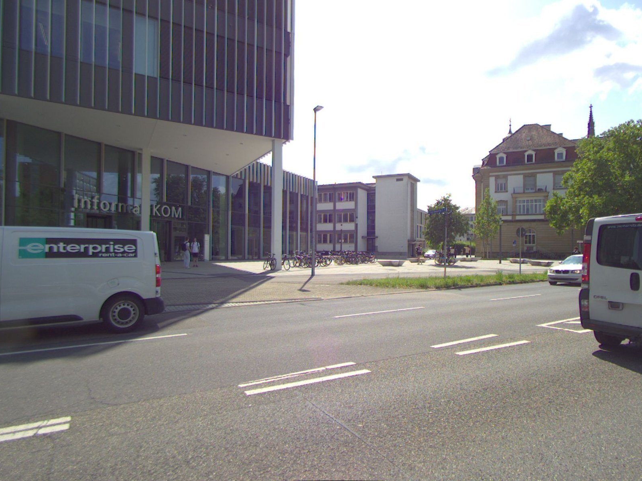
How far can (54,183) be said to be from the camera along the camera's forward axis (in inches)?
987

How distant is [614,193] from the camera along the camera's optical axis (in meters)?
43.8

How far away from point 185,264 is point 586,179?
2005 inches

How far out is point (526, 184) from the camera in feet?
212

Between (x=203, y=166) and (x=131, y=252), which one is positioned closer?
(x=131, y=252)

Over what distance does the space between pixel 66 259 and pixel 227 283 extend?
8339mm

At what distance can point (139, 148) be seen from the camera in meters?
28.7

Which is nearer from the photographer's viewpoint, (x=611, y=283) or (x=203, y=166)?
(x=611, y=283)

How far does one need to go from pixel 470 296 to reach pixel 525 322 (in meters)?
4.44

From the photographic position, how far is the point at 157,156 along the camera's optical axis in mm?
31791

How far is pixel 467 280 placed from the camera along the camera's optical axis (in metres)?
17.4

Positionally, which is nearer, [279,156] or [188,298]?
[188,298]

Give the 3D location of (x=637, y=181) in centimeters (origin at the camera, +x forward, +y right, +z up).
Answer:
(3959, 3295, 590)

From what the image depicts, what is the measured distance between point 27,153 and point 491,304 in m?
35.4

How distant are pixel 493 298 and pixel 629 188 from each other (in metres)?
43.2

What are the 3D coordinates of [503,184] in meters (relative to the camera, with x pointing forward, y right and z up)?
(66.18, 31.26, 9.19)

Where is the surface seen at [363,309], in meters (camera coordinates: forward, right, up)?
(9.42, 1.03, -1.59)

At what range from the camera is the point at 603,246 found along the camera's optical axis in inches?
229

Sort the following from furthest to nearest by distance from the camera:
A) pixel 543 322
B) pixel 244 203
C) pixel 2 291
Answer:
pixel 244 203 > pixel 543 322 > pixel 2 291

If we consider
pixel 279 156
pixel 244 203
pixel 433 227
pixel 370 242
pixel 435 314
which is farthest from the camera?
pixel 370 242

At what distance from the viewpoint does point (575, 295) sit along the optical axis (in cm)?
551

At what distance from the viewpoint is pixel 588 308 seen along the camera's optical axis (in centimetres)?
535

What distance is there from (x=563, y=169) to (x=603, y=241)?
2103 inches
